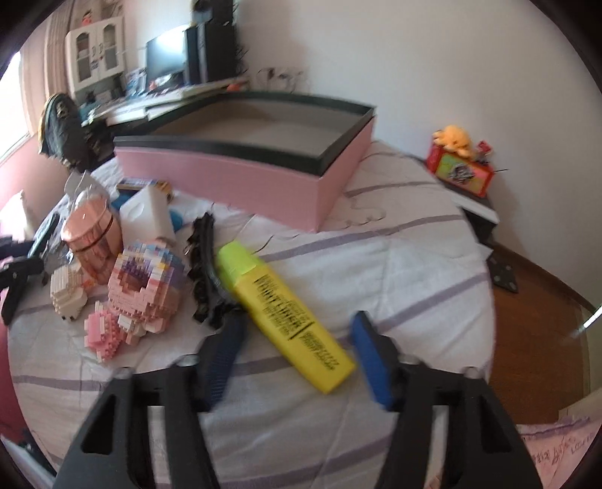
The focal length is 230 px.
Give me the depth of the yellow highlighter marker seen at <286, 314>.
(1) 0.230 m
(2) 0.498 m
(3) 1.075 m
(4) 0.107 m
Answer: 4
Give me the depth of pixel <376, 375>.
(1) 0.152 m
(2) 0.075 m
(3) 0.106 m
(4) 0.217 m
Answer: 2
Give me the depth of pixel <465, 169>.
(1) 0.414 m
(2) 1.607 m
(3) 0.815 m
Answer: 3
